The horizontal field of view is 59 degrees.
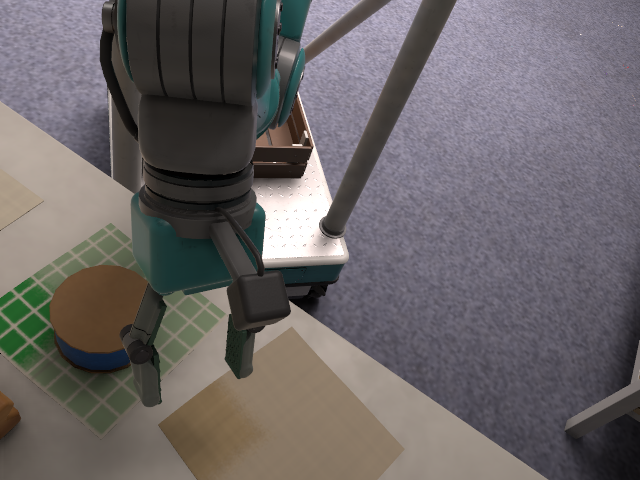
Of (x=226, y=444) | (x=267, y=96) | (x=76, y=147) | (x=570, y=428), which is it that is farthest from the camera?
(x=76, y=147)

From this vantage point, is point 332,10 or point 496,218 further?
point 332,10

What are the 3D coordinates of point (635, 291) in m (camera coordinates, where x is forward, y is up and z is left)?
(2.039, -0.185, -1.136)

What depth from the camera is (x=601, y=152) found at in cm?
251.8

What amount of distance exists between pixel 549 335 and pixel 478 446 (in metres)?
1.42

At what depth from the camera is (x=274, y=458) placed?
462mm

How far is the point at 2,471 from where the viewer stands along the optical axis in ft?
1.33

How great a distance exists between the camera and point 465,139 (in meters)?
2.31

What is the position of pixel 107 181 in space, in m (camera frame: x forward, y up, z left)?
(0.582, 0.060, 0.219)

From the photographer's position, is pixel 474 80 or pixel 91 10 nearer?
pixel 91 10

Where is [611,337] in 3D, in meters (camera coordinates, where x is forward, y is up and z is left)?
(1.875, -0.323, -0.965)

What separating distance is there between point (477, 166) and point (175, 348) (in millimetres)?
1919

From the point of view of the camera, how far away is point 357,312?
5.454ft

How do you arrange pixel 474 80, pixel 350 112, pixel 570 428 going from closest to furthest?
pixel 570 428, pixel 350 112, pixel 474 80

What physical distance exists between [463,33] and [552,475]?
2.11 m

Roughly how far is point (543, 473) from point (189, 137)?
1548mm

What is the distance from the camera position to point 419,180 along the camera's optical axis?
2081mm

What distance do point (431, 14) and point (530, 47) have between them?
86.91 inches

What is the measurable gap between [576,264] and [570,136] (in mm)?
760

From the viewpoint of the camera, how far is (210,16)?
26.2cm

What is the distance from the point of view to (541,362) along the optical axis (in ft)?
5.69

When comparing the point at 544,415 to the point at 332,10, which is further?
the point at 332,10

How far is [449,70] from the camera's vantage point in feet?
8.47
